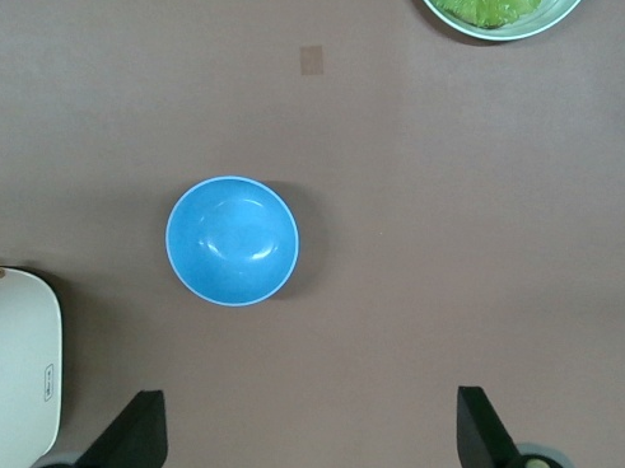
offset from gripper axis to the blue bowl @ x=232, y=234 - left: 4.5 inches / up: 0.1 inches
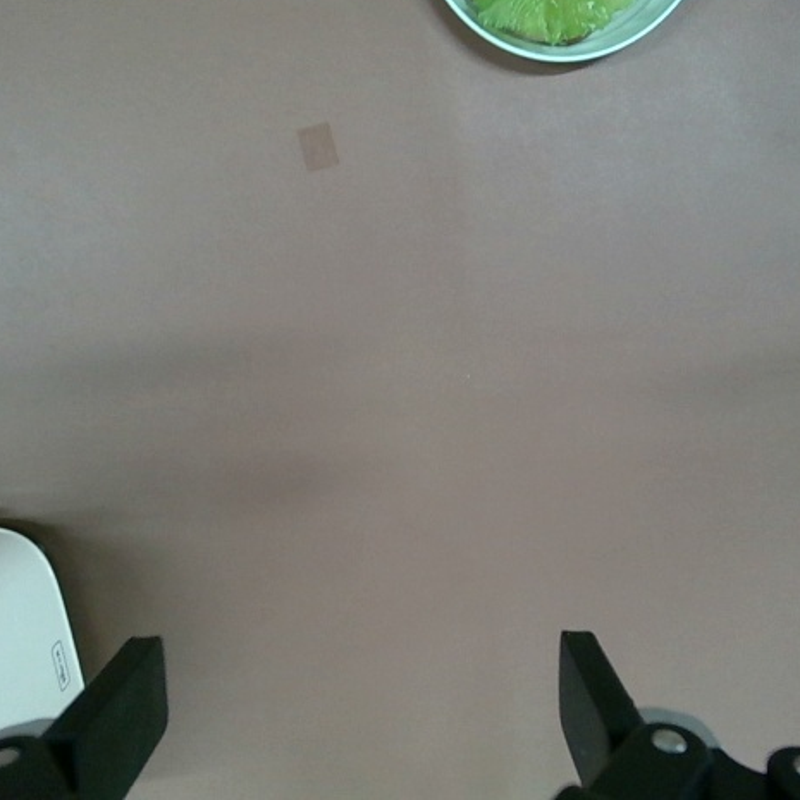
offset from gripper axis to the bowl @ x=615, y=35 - right: 5.9 inches / up: 11.0 inches
